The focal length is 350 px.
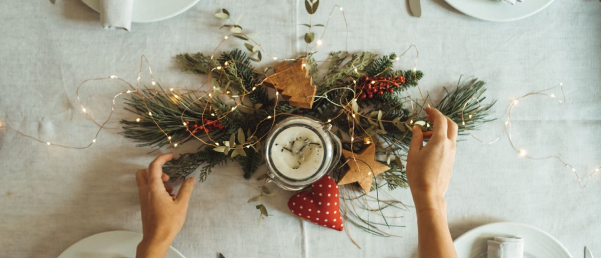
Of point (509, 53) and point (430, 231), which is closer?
point (430, 231)

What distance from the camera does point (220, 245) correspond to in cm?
84

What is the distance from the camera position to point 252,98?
79cm

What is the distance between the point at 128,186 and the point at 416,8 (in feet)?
2.62

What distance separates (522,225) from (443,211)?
0.32 meters

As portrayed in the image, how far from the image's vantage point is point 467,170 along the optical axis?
0.84m

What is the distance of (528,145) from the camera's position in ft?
2.77

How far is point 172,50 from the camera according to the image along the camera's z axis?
2.71 feet

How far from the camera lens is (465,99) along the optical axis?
81cm

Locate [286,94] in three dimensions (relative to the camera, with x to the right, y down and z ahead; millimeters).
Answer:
(-29, -73, 749)

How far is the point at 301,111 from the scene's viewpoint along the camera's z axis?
0.79 meters

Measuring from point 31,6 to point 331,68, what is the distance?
0.71 metres

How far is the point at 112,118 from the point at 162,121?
144 mm

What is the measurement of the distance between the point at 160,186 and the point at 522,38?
35.6 inches

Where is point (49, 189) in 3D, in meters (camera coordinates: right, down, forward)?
(-0.60, 0.14, 0.83)

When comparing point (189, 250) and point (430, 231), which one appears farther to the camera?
point (189, 250)

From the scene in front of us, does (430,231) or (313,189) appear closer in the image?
(430,231)

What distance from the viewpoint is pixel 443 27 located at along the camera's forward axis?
831 mm

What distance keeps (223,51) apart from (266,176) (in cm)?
31

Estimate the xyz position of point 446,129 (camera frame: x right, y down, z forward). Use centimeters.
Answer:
(28, 0, 67)

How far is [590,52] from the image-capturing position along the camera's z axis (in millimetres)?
845
